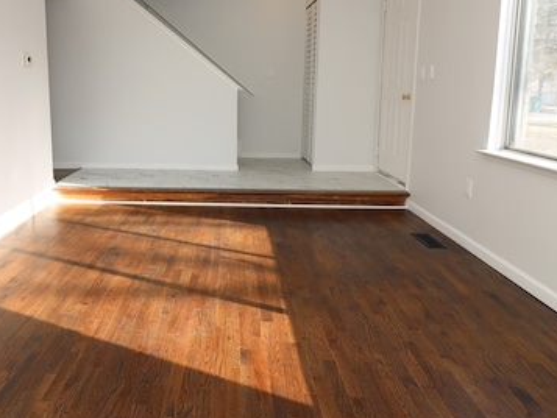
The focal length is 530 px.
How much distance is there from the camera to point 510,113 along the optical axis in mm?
3547

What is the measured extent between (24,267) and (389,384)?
2240mm

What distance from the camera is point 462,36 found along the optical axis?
3.95 meters

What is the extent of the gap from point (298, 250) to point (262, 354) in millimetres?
1500

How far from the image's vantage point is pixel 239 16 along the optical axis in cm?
683

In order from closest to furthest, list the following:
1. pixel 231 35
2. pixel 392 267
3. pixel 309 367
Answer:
1. pixel 309 367
2. pixel 392 267
3. pixel 231 35

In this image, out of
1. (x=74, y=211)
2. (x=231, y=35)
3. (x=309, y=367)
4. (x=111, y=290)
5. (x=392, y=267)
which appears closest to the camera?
(x=309, y=367)

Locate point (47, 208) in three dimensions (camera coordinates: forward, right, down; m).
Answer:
(4.67, -2.15, 0.00)

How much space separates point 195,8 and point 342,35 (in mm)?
2150

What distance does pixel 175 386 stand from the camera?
202 cm

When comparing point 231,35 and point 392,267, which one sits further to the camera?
point 231,35

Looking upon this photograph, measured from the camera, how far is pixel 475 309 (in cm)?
294

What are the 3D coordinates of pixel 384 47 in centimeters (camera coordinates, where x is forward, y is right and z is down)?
(572, 109, -171)

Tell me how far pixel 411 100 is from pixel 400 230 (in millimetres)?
1363

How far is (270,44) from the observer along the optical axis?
6.96 meters

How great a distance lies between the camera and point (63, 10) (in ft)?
18.2

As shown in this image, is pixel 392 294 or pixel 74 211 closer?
pixel 392 294

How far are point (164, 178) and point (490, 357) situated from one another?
3769 millimetres

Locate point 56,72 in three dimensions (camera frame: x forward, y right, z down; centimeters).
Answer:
(571, -256, -158)

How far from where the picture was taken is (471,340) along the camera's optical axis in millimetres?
2590

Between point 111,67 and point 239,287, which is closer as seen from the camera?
point 239,287

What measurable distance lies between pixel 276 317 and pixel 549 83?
2.01 metres

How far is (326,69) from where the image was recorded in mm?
5842
